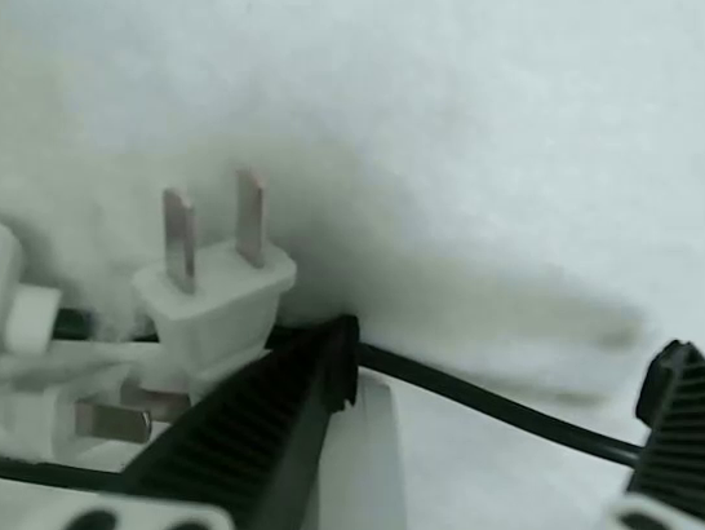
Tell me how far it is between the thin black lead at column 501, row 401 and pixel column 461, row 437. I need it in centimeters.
2.0 centimetres
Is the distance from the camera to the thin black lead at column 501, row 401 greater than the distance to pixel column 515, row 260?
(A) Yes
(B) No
(A) Yes
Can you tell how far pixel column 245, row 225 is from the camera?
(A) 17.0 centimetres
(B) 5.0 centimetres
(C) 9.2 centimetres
(C) 9.2 centimetres
